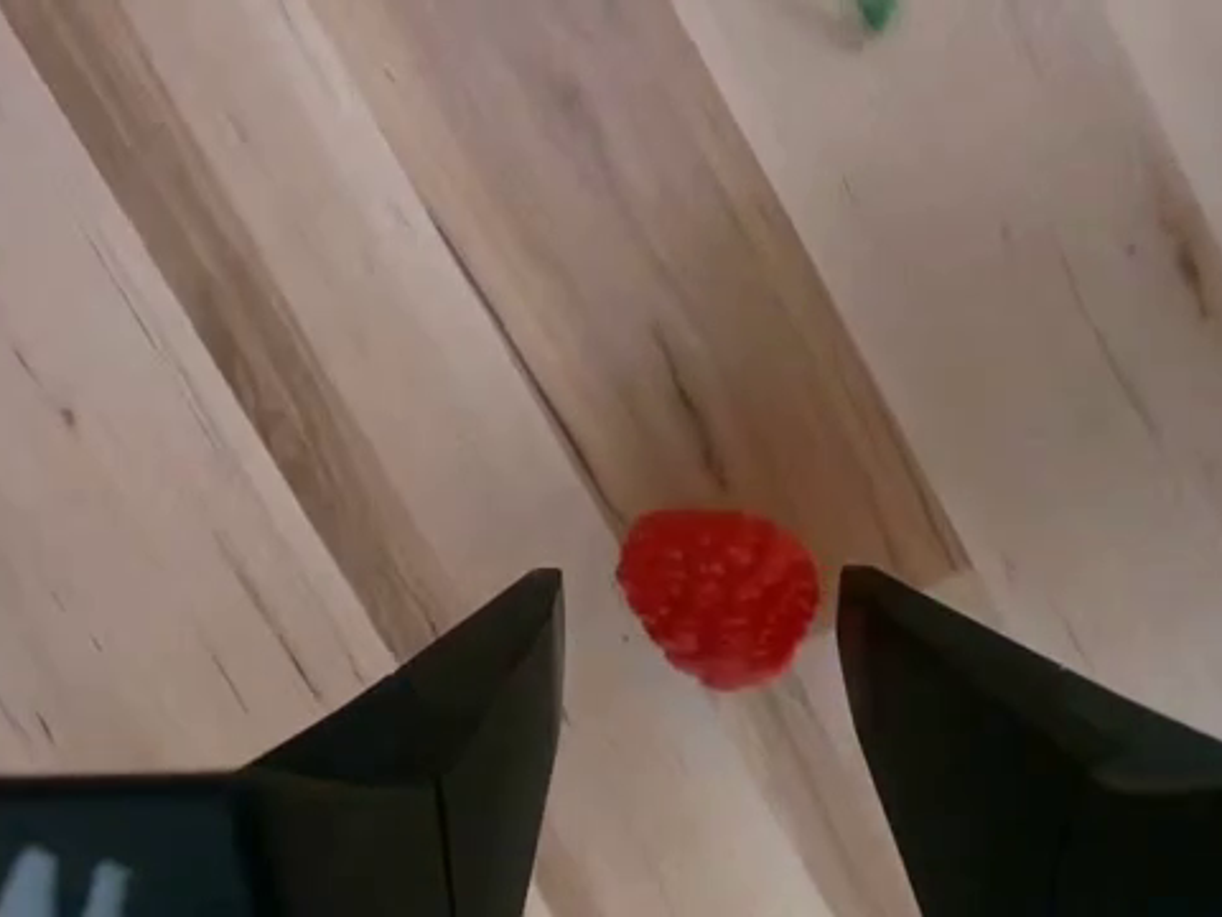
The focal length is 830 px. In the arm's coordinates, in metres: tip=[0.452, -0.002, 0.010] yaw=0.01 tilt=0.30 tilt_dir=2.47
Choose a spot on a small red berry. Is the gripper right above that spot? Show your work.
Small red berry: at (724, 594)
Going straight down, the gripper lands at: (715, 599)
Error right in the picture ≈ 0.001 m
Error up in the picture ≈ 0.002 m
Picture right, in the arm's axes = (cos(yaw), sin(yaw)) = (cos(0.01), sin(0.01)) = (1.000, 0.010)
Picture up, in the arm's axes = (-sin(yaw), cos(yaw)) = (-0.010, 1.000)
Move = error right · picture right + error up · picture up = 0.001 · (1.000, 0.010) + 0.002 · (-0.010, 1.000) = (0.001, 0.002) m
Goal = tip + move = (0.452, -0.002) + (0.001, 0.002) = (0.453, 0.000) m
Length of the move = √(0.001² + 0.002²) = 0.002 m
Lined up (within 0.02 m)? 0.002 < 0.02, so yes
